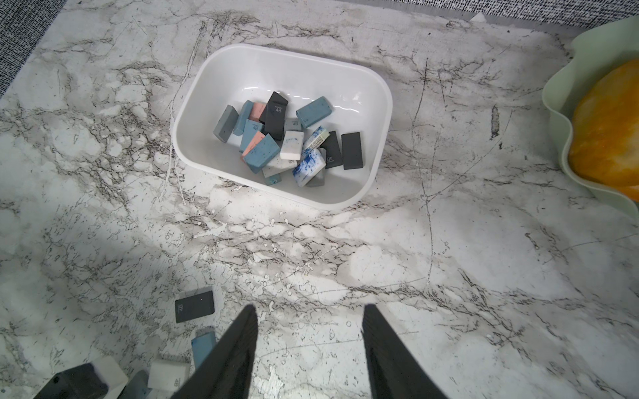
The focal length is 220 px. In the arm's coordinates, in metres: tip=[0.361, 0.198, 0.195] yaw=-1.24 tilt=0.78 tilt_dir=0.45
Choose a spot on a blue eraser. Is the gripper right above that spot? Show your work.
Blue eraser: pixel (316, 111)
Spot straight below the gripper: (329, 288)
Offset right in the image: about -0.014 m
Offset up in the image: about 0.216 m
Image right, in the arm's axes = (cos(yaw), sin(yaw)) = (cos(-1.24), sin(-1.24)) = (0.325, -0.946)
Image up, in the arm's axes = (-sin(yaw), cos(yaw)) = (0.946, 0.325)
Move = offset right * image right + offset up * image up = -0.014 * (0.325, -0.946) + 0.216 * (0.946, 0.325) = (0.200, 0.083) m
New position = tip + move = (0.361, 0.198) + (0.200, 0.083) = (0.561, 0.281) m
Distance to move = sqrt(0.200^2 + 0.083^2) = 0.217 m
Lined up (within 0.02 m)? 0.217 >= 0.02, so no
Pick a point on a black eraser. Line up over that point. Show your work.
Black eraser: pixel (194, 306)
Spot straight below the gripper: (329, 288)
Offset right in the image: about -0.167 m
Offset up in the image: about -0.022 m
Image right, in the arm's axes = (cos(yaw), sin(yaw)) = (cos(-1.24), sin(-1.24)) = (0.325, -0.946)
Image up, in the arm's axes = (-sin(yaw), cos(yaw)) = (0.946, 0.325)
Move = offset right * image right + offset up * image up = -0.167 * (0.325, -0.946) + (-0.022) * (0.946, 0.325) = (-0.075, 0.151) m
New position = tip + move = (0.361, 0.198) + (-0.075, 0.151) = (0.286, 0.349) m
Distance to move = sqrt((-0.075)^2 + 0.151^2) = 0.169 m
Lined up to begin with (within 0.02 m)? 0.169 >= 0.02, so no
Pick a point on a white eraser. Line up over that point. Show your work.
White eraser: pixel (294, 137)
Spot straight below the gripper: (329, 288)
Offset right in the image: about -0.042 m
Offset up in the image: about 0.174 m
Image right, in the arm's axes = (cos(yaw), sin(yaw)) = (cos(-1.24), sin(-1.24)) = (0.325, -0.946)
Image up, in the arm's axes = (-sin(yaw), cos(yaw)) = (0.946, 0.325)
Move = offset right * image right + offset up * image up = -0.042 * (0.325, -0.946) + 0.174 * (0.946, 0.325) = (0.151, 0.096) m
New position = tip + move = (0.361, 0.198) + (0.151, 0.096) = (0.512, 0.294) m
Distance to move = sqrt(0.151^2 + 0.096^2) = 0.179 m
Lined up to begin with (within 0.02 m)? 0.179 >= 0.02, so no
